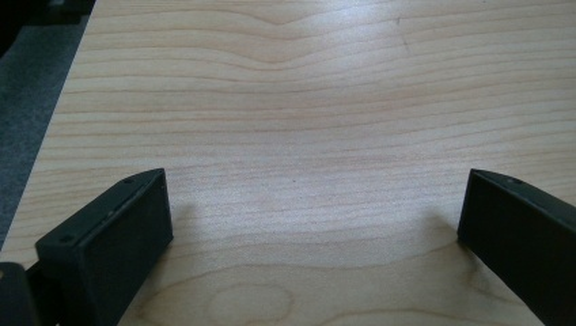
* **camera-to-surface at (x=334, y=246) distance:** 95 mm
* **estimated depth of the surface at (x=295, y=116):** 117 mm
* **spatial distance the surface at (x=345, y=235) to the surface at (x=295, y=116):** 50 mm
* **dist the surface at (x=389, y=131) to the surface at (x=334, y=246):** 50 mm
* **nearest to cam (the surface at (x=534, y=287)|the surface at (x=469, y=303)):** the surface at (x=534, y=287)
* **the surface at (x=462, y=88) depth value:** 123 mm
